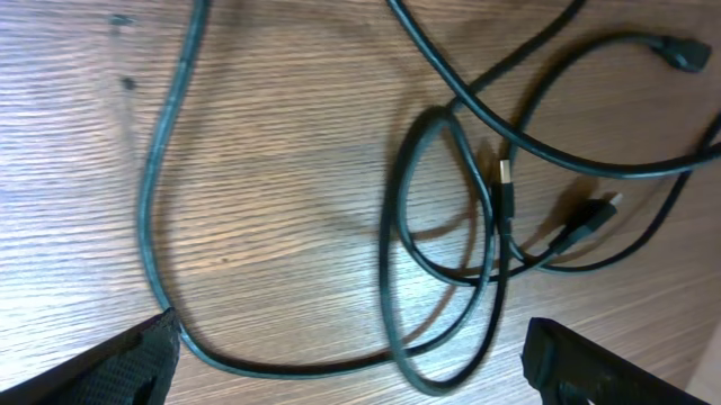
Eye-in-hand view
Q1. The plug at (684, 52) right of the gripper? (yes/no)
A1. yes

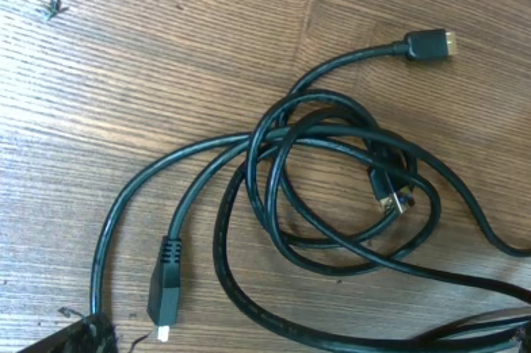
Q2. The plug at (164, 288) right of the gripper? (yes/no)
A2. no

